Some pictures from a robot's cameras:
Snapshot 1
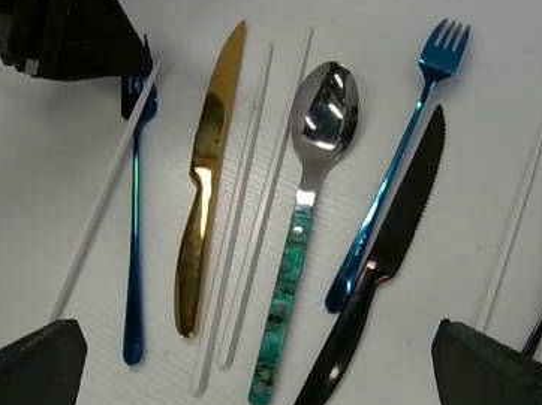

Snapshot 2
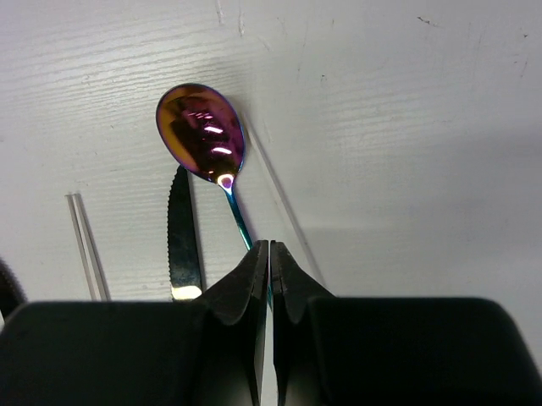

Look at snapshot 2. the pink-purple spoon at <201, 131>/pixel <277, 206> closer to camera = pink-purple spoon at <201, 131>
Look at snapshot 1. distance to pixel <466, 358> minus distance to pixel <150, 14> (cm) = -30
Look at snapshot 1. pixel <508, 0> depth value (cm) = 40
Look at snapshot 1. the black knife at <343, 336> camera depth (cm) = 33
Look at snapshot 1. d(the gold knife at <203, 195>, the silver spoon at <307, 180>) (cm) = 6
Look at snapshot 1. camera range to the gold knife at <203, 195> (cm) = 37
